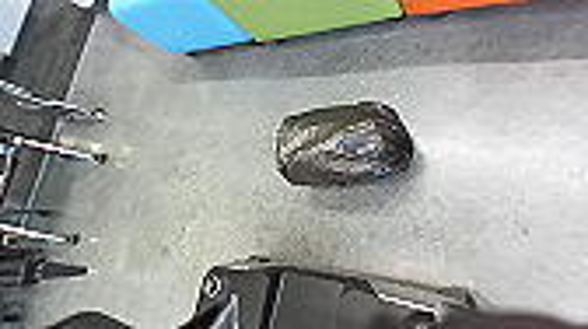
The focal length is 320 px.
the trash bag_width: 0.20 meters
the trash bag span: 0.34 meters
